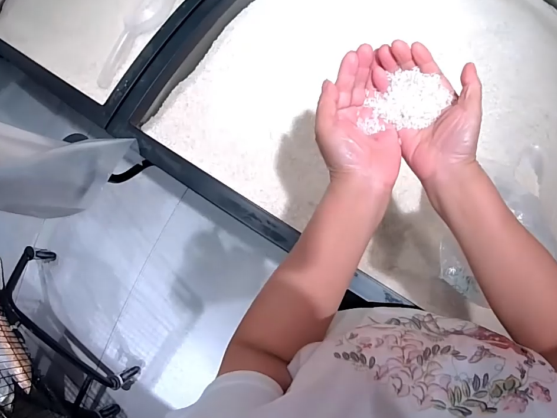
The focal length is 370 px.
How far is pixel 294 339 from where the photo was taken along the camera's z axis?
32.0 centimetres

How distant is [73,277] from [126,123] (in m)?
1.176

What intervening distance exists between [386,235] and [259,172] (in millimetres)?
218

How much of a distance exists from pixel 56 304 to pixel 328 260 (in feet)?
5.045

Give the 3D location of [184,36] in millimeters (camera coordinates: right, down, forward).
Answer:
(-154, -268, 511)

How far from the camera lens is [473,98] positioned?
277 millimetres

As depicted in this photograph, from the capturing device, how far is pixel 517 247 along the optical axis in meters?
0.257

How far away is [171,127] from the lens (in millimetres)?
567

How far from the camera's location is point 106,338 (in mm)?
1332

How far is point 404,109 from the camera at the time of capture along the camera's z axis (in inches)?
12.34

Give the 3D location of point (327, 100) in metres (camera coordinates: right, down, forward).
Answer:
(0.041, -0.097, 0.313)

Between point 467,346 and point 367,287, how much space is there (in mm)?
212

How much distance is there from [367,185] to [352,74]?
0.348ft

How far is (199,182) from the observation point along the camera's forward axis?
48.0 cm

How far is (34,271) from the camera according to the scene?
1.402 m

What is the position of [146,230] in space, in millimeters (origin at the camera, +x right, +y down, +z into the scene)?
(-519, 75, 1360)

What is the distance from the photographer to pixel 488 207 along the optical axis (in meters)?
0.275

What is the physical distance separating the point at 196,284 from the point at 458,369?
3.876ft
